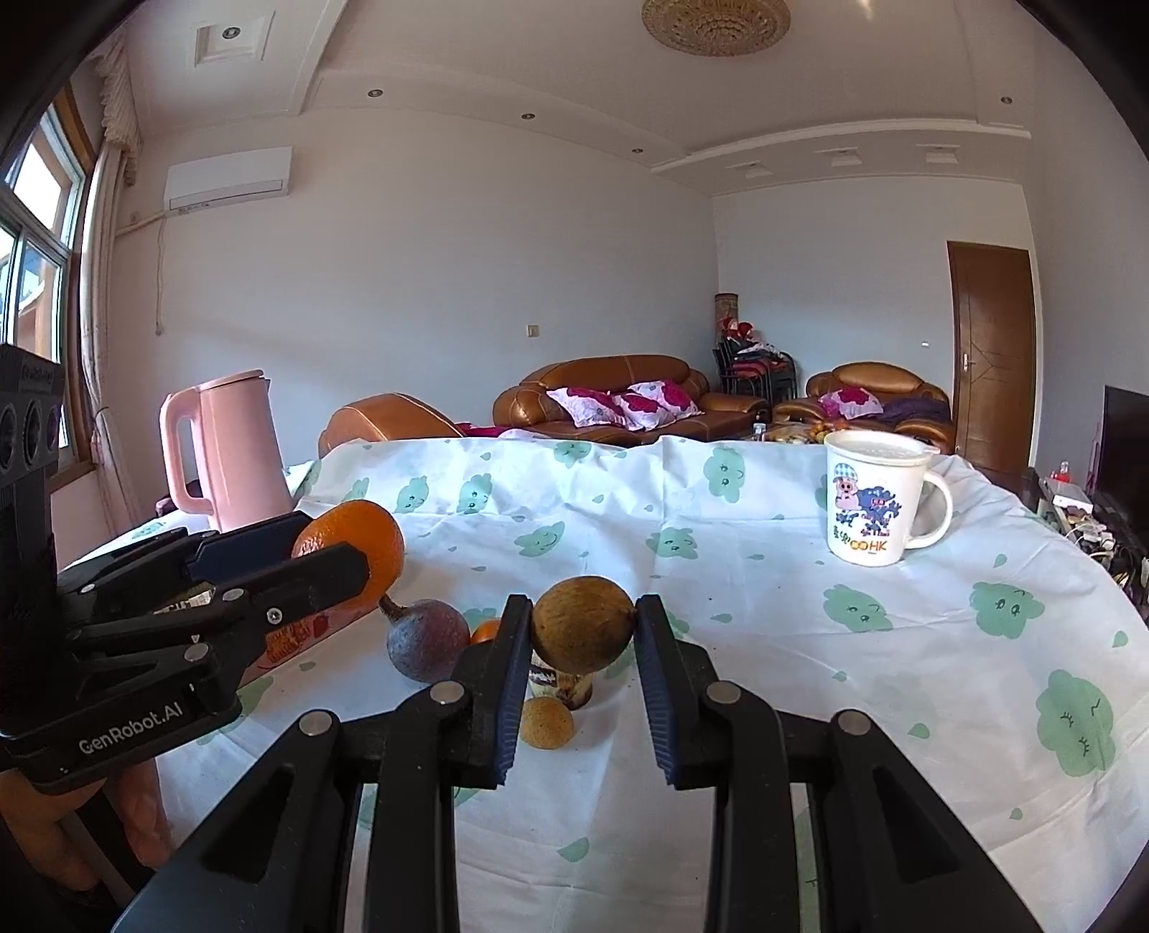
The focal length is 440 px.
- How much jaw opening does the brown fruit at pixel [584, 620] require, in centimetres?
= 2.6
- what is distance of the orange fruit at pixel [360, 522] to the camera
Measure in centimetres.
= 14.2
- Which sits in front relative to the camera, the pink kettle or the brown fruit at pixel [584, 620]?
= brown fruit
